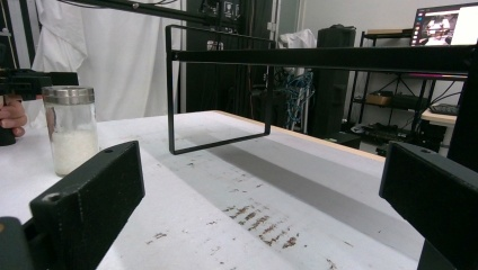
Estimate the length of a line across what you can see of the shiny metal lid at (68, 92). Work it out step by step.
Real size ≈ 1.9 cm
Edges: (68, 86), (68, 104)
Size in the image = 104 - 86 = 18 px
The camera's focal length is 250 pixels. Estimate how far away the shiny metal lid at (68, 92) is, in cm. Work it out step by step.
Depth = focal length × real size / size in the image = 250 × 1.9 / 18 = 26.4 cm
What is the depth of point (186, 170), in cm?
31.4
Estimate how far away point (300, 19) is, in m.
3.04
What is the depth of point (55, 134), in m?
0.26
